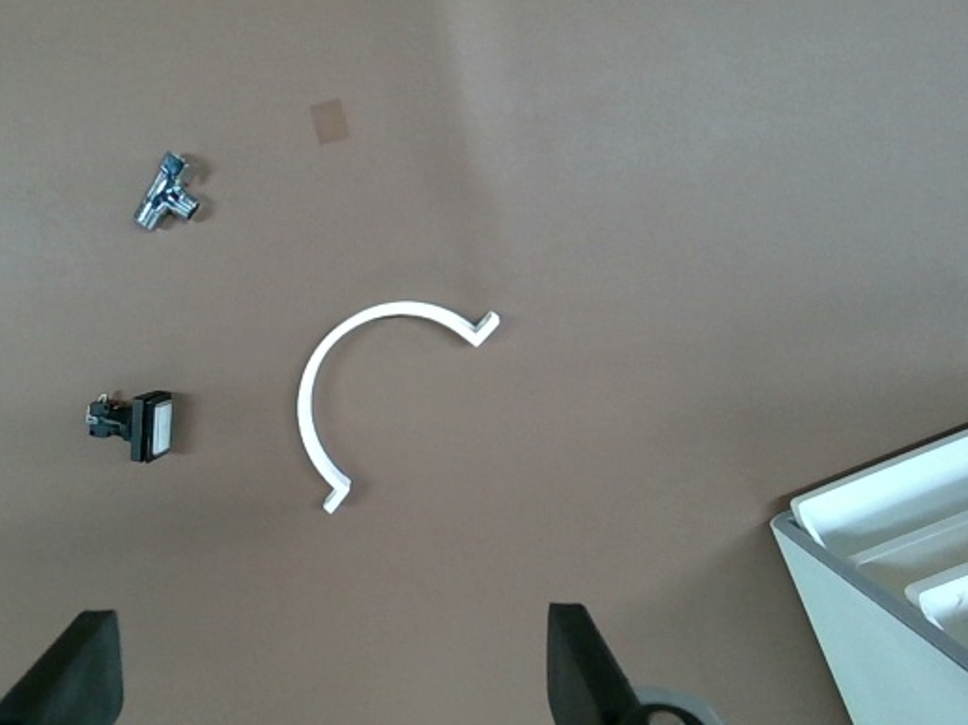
Wrist image vertical direction from the gripper's centerline for the white curved strip at (421, 311): up
L/R of the white curved strip at (421, 311) w.r.t. gripper: right
